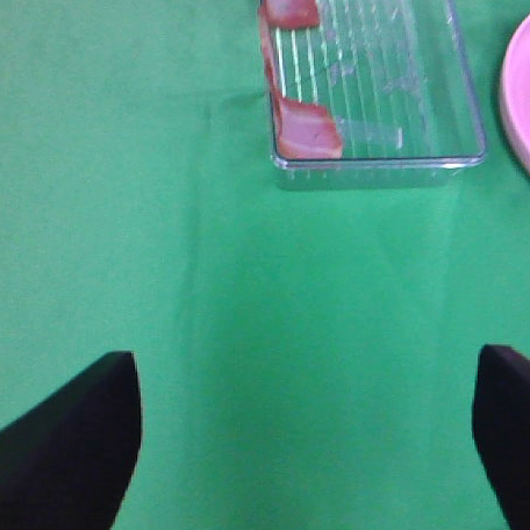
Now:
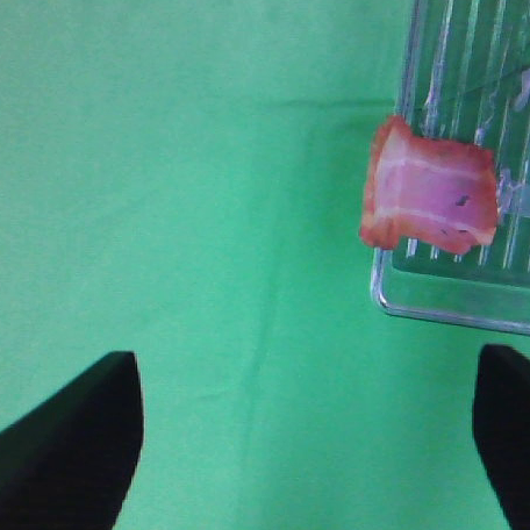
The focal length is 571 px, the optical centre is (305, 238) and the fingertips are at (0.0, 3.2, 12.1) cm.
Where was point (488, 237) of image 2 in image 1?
[339, 152]
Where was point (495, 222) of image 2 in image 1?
[340, 143]
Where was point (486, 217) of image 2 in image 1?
[334, 140]
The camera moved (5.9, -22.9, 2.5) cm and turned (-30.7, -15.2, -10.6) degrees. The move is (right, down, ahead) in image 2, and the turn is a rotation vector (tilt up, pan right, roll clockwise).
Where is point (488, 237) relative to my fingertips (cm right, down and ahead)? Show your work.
Same point in image 1: (339, 152)
Lens distortion: small
With the camera's turn undone = (339, 152) rotated by (30.7, 15.2, 10.6) degrees = (591, -220)
Disparity in y = -220 - 237 = -457 px
Pixels from centre = -220 - 238 = -458 px
Depth = (focal length · move down - pixels from centre · move ahead) / disparity = (571 · (-22.9) - (-458) · 2.5) / (-457) = (-13075.9 - (-1145)) / (-457) = -11930.9 / (-457) = 26.1 cm
Right of the camera = (x - centre x) · depth / focal length = (488 - 305) · 26.1 / 571 = 8.4 cm
Down from the camera = (y - centre y) · depth / focal length = (237 - 238) · 26.1 / 571 = 0.0 cm
From the fingertips = (right, down, depth) - fingertips = (8.4, 0.0, 26.1) - (0.0, 3.2, 12.1) = (8.4, -3.2, 14.0) cm
Would closing now pinch that exact spot? no
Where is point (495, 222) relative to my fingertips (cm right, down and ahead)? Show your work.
Same point in image 1: (340, 143)
Lens distortion: small
With the camera's turn undone = (340, 143) rotated by (30.7, 15.2, 10.6) degrees = (597, -236)
Disparity in y = -236 - 222 = -458 px
Pixels from centre = -236 - 238 = -474 px
Depth = (focal length · move down - pixels from centre · move ahead) / disparity = (571 · (-22.9) - (-474) · 2.5) / (-458) = (-13075.9 - (-1185)) / (-458) = -11890.9 / (-458) = 26.0 cm
Right of the camera = (x - centre x) · depth / focal length = (495 - 305) · 26.0 / 571 = 8.7 cm
Down from the camera = (y - centre y) · depth / focal length = (222 - 238) · 26.0 / 571 = -0.7 cm
From the fingertips = (right, down, depth) - fingertips = (8.7, -0.7, 26.0) - (0.0, 3.2, 12.1) = (8.7, -3.9, 13.9) cm
Would closing now pinch that exact spot? no
